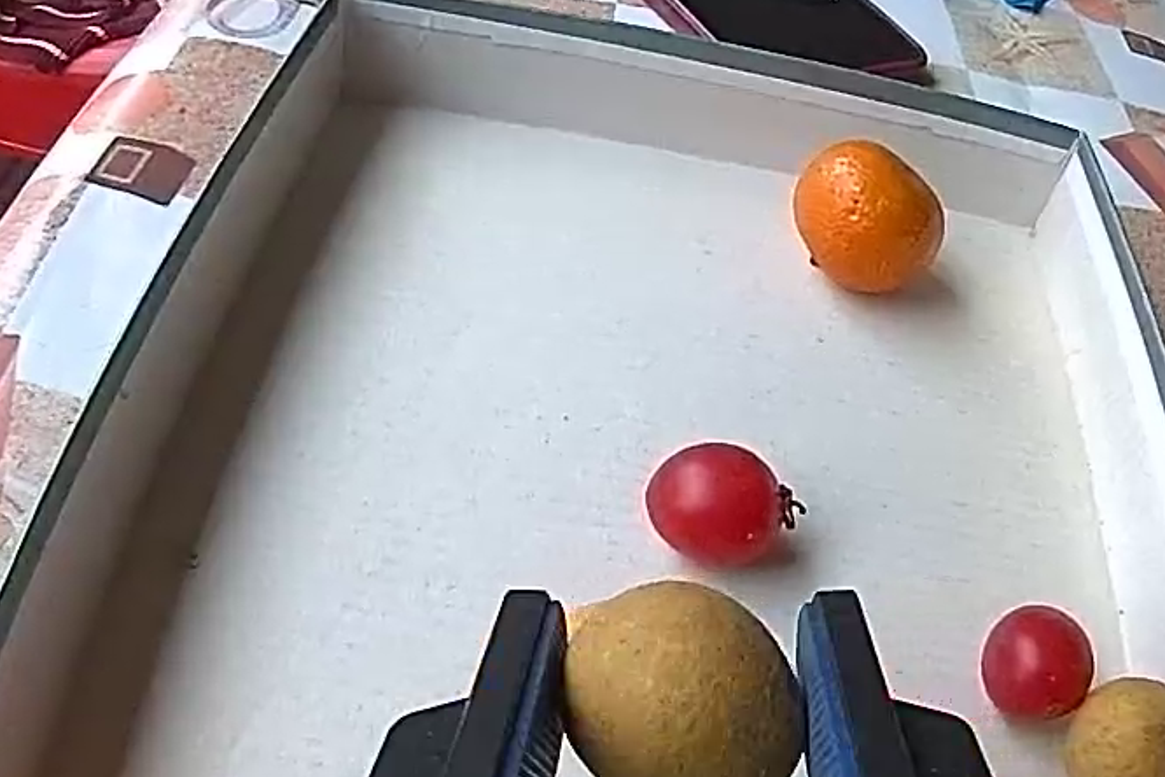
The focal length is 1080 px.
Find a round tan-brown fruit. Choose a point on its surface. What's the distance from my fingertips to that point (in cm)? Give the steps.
Where the fingertips would meet: at (682, 628), depth ≈ 13.1 cm
Round tan-brown fruit: at (686, 718), depth ≈ 10.4 cm
Forward = object depth − fingertip depth = 10.4 − 13.1 = -2.7 cm
Right of the fingertips ≈ 0.0 cm
Down from the fingertips ≈ 0.2 cm
Straight-line distance = √(forward² + right² + down²) = √((-2.7)² + 0.0² + 0.2²) = 2.7 cm
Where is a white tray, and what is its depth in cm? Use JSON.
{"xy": [492, 259], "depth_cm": 25.3}
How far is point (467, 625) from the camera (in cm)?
18.7
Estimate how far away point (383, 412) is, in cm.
21.6
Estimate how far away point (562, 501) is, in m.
0.210
